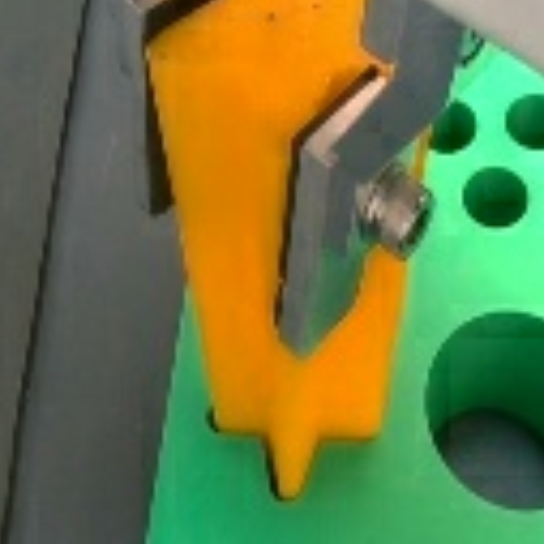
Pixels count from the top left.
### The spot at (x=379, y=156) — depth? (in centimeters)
I'd estimate 11.8 centimeters.

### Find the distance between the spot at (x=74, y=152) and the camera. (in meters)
The depth is 0.368 meters.

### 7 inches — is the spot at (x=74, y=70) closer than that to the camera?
No

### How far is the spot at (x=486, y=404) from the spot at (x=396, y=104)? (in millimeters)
It comes to 161 millimeters.

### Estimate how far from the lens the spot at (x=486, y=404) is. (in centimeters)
Looks like 25.1 centimeters.

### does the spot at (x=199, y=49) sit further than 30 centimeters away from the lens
No

